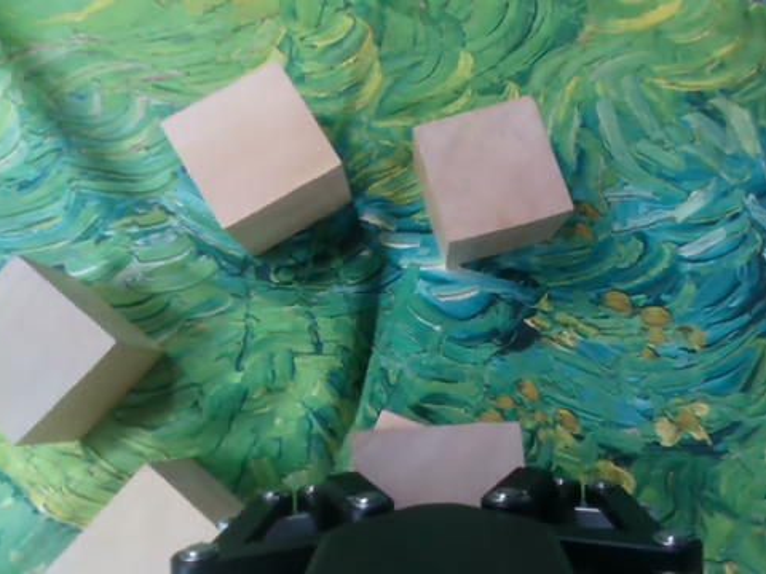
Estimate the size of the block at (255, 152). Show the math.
Real size: about 7.7 cm
Edges: (220, 91), (301, 230)
Apparent size = sqrt((301 - 220)^2 + (230 - 91)^2) = 161 px
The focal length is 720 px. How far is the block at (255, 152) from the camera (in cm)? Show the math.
Depth = focal length * real size / apparent size = 720 * 7.7 / 161 = 34.4 cm
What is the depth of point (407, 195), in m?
0.382
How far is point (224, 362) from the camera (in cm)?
35.9
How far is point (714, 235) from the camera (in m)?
0.386
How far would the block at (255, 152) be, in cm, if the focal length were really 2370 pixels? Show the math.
Depth = focal length * real size / apparent size = 2370 * 7.7 / 161 = 113.3 cm
